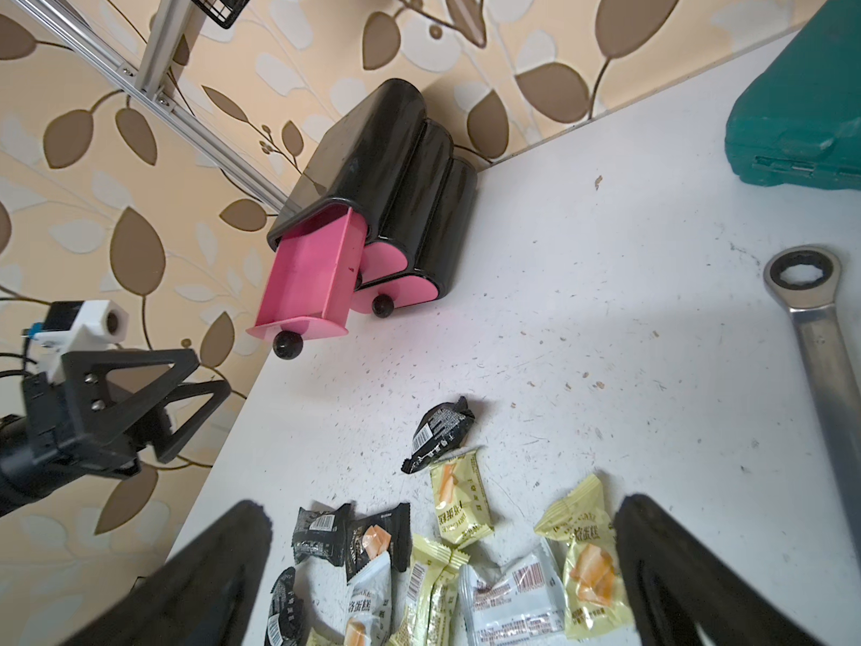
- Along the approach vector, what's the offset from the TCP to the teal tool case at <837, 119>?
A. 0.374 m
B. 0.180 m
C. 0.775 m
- B
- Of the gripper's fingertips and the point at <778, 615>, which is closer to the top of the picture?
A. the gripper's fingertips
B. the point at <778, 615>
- A
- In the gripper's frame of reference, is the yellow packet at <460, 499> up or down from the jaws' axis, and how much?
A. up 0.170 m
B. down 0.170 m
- B
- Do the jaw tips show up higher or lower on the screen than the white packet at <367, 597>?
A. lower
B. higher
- B
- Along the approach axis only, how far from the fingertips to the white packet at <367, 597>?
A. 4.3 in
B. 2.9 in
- A
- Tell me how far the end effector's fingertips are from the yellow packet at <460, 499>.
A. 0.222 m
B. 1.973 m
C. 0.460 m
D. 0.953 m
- A
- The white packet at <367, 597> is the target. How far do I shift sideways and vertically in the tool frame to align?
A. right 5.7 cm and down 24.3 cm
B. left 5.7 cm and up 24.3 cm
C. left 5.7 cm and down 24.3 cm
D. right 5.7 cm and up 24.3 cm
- C
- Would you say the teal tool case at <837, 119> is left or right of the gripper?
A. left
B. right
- B
